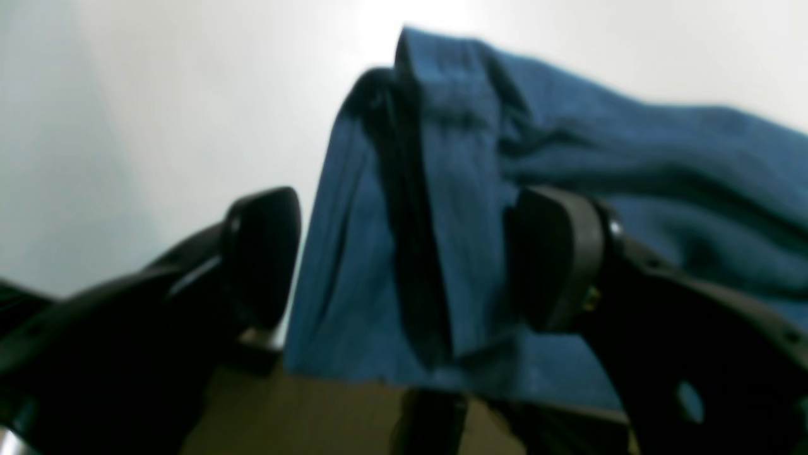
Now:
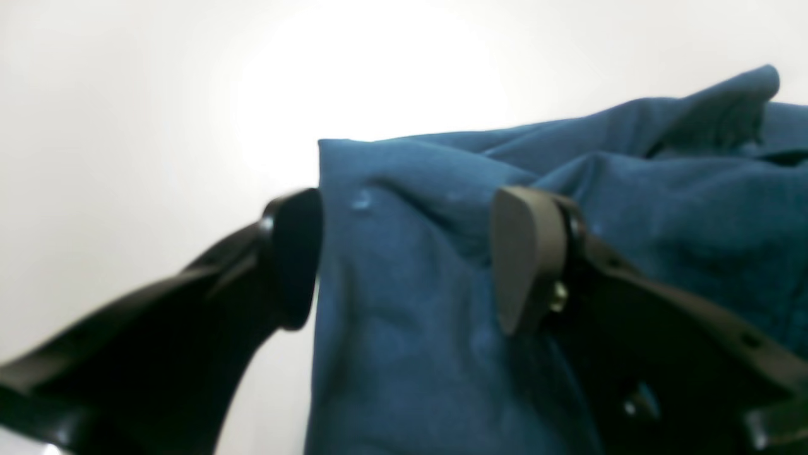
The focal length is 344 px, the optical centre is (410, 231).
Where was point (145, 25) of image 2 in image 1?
out of view
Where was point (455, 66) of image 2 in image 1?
out of view
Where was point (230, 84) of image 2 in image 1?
out of view
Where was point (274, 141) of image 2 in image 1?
out of view
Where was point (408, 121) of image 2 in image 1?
[794, 17]
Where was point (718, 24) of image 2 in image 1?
out of view
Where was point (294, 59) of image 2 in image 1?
out of view
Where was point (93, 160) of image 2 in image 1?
out of view
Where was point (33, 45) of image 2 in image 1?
out of view
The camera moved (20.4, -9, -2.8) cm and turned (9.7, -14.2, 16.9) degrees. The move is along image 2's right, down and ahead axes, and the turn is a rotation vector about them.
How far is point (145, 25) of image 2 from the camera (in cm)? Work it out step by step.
Same point in image 1: out of view, so can't triangulate
Estimated depth ≈ 19.6 cm
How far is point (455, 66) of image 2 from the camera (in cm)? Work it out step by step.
Same point in image 1: out of view, so can't triangulate
Estimated depth ≈ 17.8 cm
